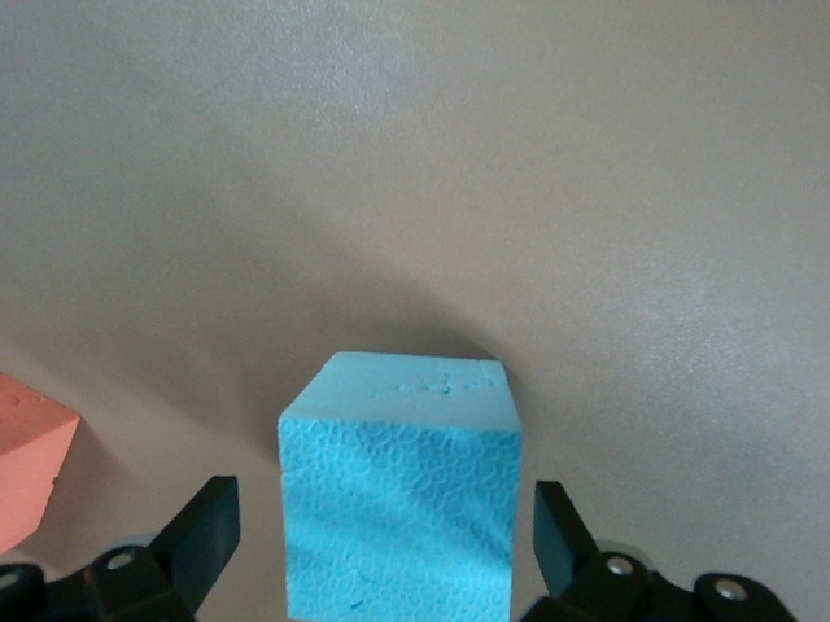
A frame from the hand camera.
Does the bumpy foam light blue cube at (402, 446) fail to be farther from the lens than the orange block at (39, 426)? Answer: yes
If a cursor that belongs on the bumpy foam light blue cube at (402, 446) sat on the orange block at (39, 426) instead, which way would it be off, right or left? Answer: left
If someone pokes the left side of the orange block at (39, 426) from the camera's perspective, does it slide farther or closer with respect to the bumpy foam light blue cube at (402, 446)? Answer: closer
